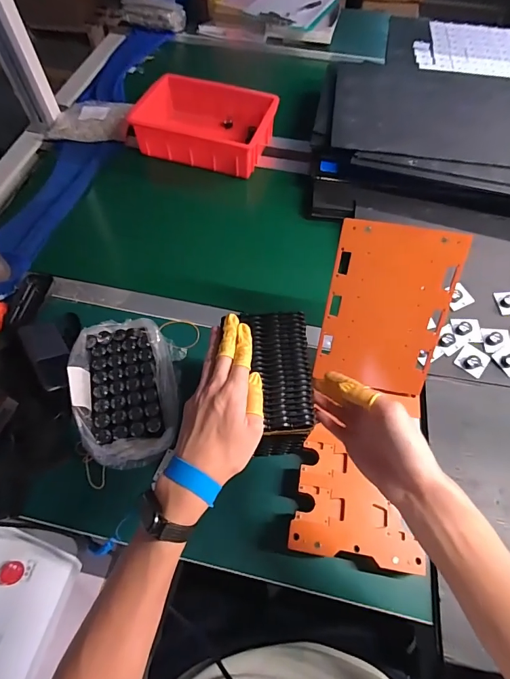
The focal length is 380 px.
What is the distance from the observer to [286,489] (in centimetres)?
52.5

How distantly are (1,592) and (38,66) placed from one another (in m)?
0.980

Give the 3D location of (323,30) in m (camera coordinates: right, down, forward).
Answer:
(0.196, -0.879, 1.078)

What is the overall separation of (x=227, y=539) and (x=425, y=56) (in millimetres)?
1313

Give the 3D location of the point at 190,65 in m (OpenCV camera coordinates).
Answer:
(-0.200, -0.849, 1.171)

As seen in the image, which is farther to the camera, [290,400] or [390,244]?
[390,244]

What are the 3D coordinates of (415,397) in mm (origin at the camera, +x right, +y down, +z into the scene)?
(242, 87, 571)

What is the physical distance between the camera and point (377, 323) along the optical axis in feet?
1.729

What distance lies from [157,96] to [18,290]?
0.533 metres

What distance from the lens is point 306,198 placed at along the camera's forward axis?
788mm

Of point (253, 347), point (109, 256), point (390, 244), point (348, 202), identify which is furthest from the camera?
point (109, 256)

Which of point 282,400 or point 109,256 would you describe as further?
point 109,256

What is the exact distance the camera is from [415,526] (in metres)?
0.340

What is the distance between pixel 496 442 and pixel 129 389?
55.8cm

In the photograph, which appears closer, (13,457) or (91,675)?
(91,675)

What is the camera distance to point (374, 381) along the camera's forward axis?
560mm

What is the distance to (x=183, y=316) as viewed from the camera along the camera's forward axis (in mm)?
673

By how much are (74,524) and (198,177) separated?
764 mm

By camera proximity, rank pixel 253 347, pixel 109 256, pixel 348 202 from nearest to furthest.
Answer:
1. pixel 253 347
2. pixel 348 202
3. pixel 109 256

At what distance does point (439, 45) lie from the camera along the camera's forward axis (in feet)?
3.603

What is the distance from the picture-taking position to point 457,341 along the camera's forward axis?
64.0 centimetres

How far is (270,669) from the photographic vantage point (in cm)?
44.3

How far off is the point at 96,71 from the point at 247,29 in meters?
0.440
